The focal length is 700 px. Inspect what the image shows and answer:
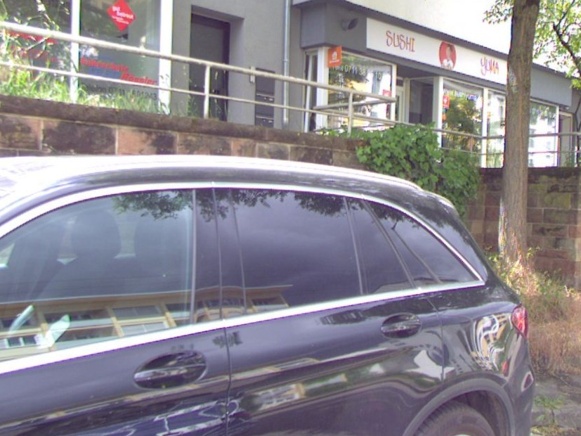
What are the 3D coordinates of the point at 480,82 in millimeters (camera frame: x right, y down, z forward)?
(3966, -2724, 14597)

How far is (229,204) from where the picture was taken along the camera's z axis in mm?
2305

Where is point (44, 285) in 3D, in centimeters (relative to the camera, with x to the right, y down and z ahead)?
(-115, 30, 324)

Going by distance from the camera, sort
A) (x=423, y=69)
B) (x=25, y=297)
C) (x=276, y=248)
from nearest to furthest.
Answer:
(x=276, y=248) → (x=25, y=297) → (x=423, y=69)

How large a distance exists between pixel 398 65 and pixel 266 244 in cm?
1129

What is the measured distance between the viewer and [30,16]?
4222mm

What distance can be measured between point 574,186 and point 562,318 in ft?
9.34

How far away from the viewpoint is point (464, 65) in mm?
13861

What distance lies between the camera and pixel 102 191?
197 cm

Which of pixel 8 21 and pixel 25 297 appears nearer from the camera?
pixel 25 297

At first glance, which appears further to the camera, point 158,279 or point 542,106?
point 542,106

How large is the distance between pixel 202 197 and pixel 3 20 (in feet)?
8.85

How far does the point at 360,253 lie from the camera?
2.63 m

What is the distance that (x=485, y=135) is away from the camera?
10.1 m

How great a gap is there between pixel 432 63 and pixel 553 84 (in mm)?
4732

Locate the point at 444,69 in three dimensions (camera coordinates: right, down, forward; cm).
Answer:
(298, -276, 1352)

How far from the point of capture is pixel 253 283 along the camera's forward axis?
3387 mm

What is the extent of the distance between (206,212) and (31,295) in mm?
1416

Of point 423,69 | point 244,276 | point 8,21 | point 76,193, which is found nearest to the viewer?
point 76,193

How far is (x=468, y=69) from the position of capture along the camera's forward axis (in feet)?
45.7

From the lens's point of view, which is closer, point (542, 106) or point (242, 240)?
point (242, 240)

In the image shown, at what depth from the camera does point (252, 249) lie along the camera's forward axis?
89.0 inches

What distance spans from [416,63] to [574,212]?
491cm
